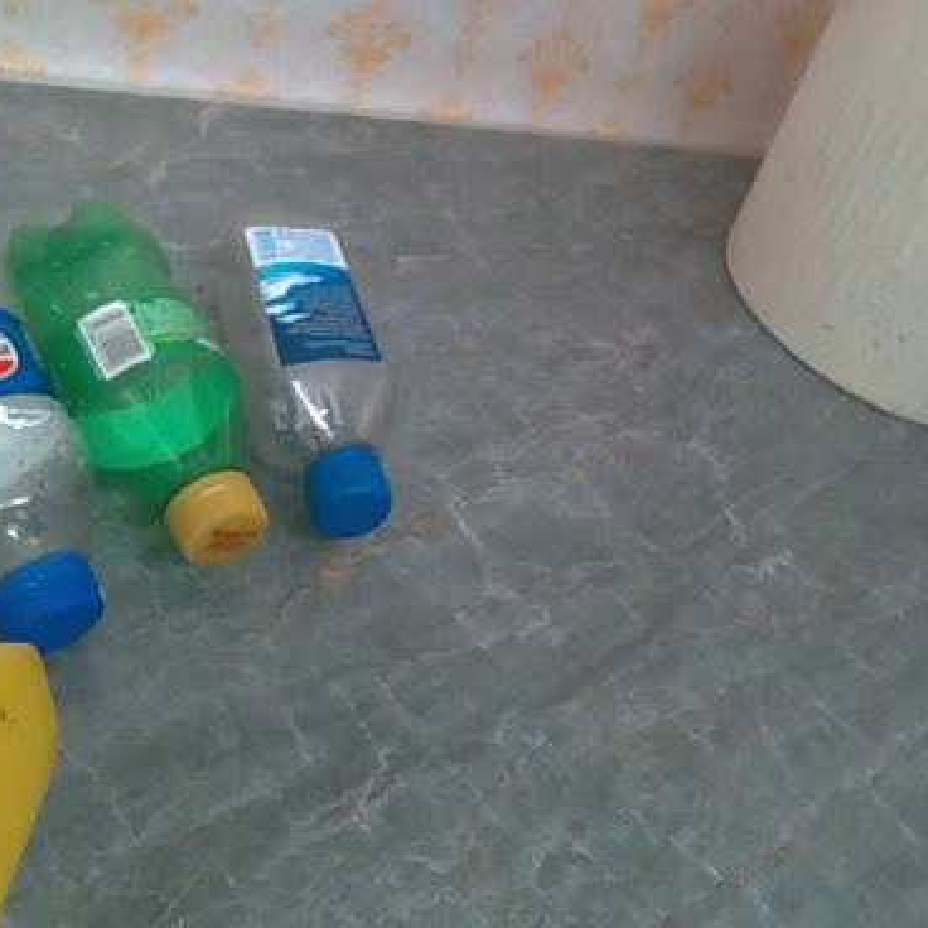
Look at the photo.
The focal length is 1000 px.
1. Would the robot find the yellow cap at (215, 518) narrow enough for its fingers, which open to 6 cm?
Yes.
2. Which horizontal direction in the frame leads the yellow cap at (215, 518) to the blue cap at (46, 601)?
Left.
